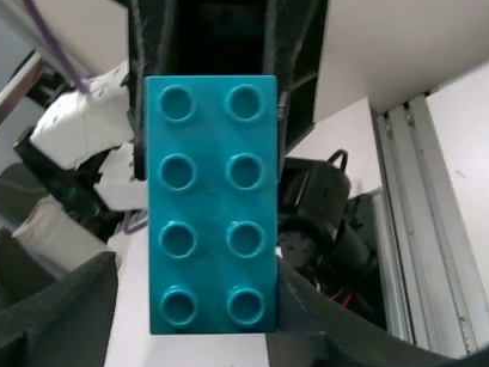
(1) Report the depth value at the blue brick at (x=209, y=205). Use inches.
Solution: 4.3 in.
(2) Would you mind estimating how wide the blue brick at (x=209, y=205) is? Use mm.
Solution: 30 mm.
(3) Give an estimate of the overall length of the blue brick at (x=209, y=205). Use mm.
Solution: 61 mm.
